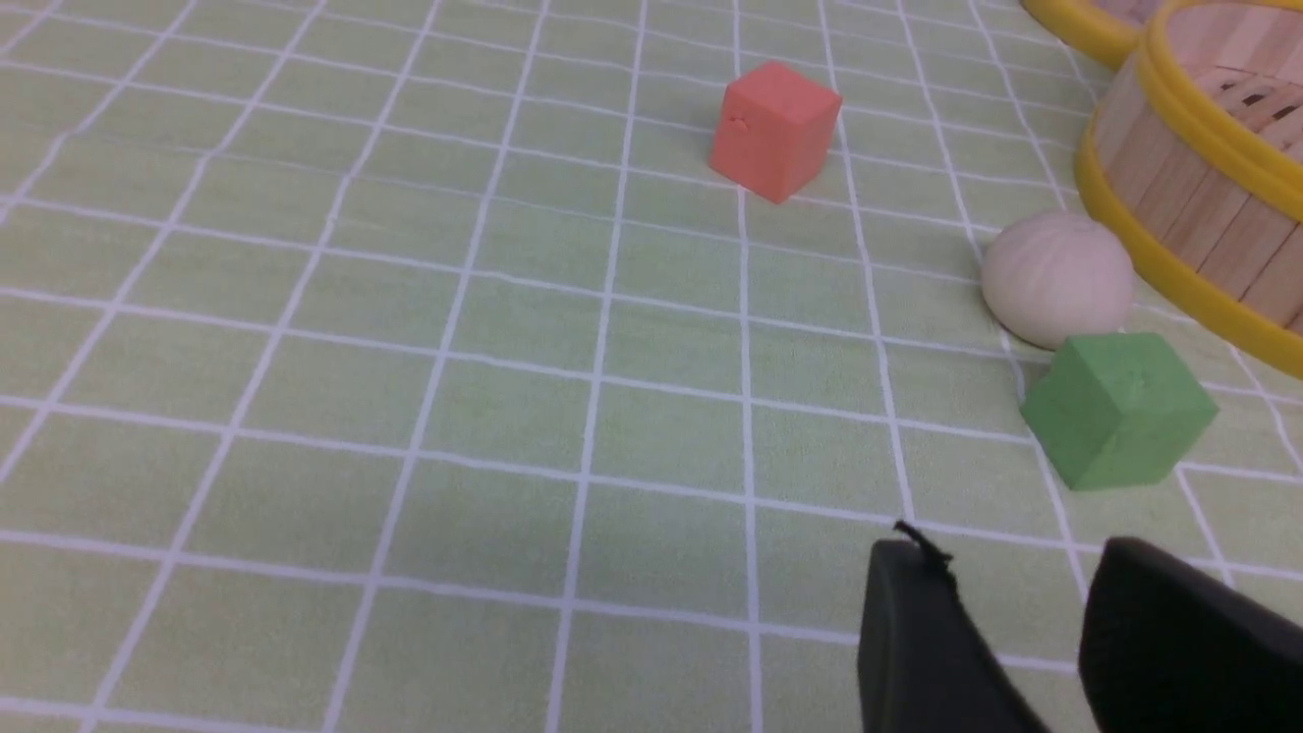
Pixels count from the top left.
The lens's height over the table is 20.3 cm.
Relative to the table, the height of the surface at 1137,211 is 1.8 cm.
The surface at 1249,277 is 2.4 cm above the table.
